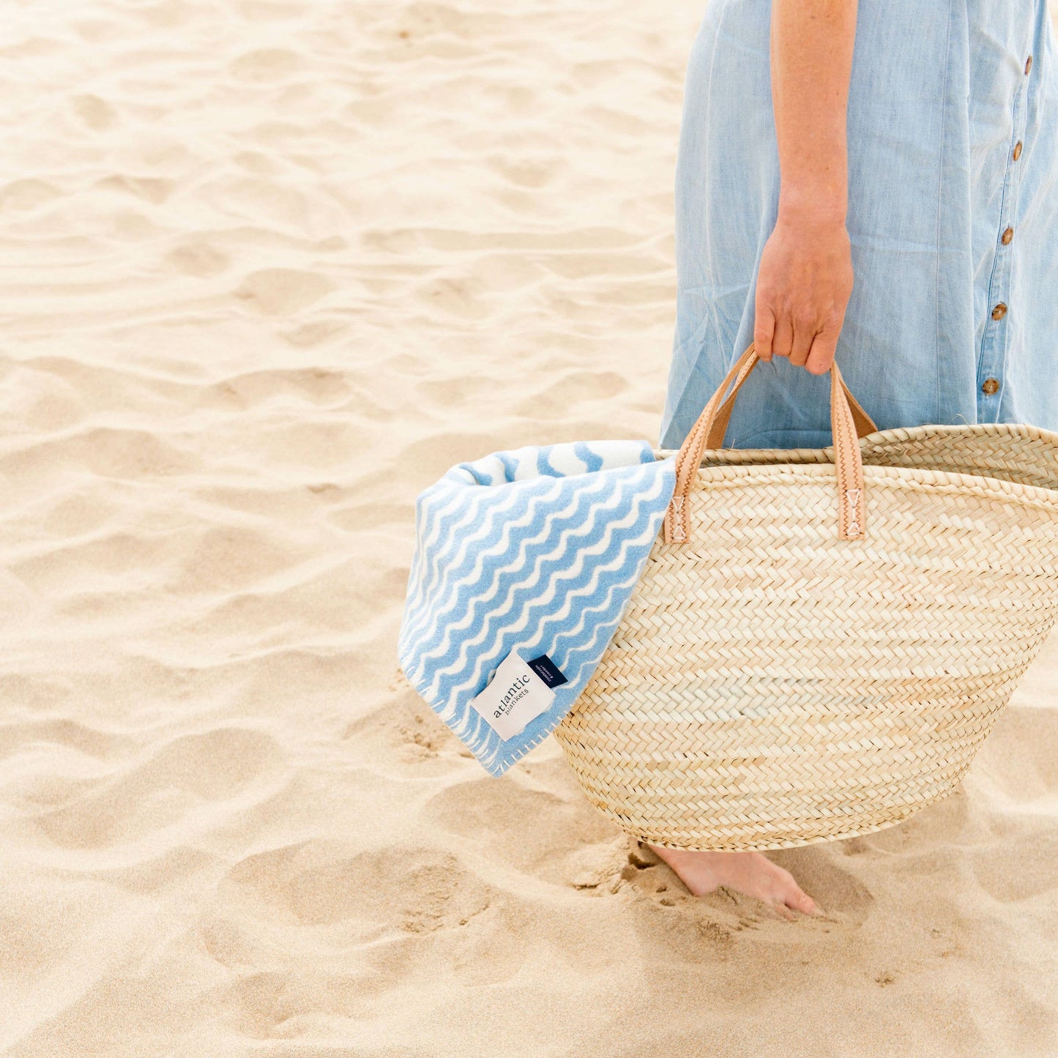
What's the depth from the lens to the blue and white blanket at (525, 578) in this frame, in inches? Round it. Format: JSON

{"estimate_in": 54}

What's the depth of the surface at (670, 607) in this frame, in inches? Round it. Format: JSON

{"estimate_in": 56}

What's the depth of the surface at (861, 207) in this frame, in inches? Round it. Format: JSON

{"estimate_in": 56}

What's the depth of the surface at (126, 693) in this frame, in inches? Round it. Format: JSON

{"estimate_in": 74}

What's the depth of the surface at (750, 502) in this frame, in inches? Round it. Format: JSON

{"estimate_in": 55}

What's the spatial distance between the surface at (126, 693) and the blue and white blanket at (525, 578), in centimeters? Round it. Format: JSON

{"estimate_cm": 66}

